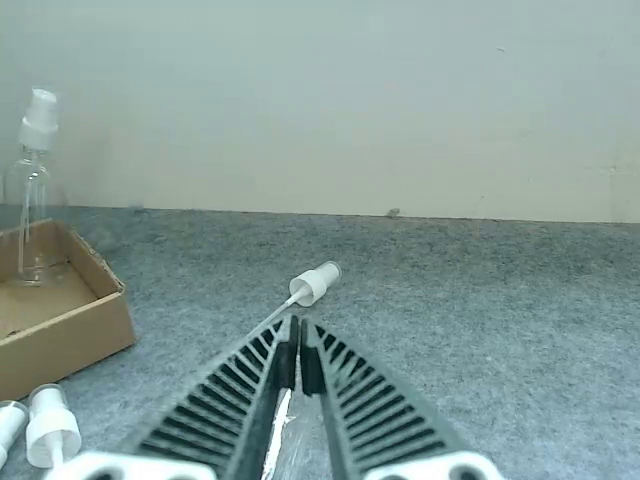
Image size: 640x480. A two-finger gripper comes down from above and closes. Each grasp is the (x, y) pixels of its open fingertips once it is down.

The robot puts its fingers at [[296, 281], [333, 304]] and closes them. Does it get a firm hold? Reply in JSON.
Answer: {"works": true}

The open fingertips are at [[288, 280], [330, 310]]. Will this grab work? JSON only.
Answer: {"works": true}

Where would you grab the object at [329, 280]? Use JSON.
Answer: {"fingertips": [[272, 299], [357, 274]]}

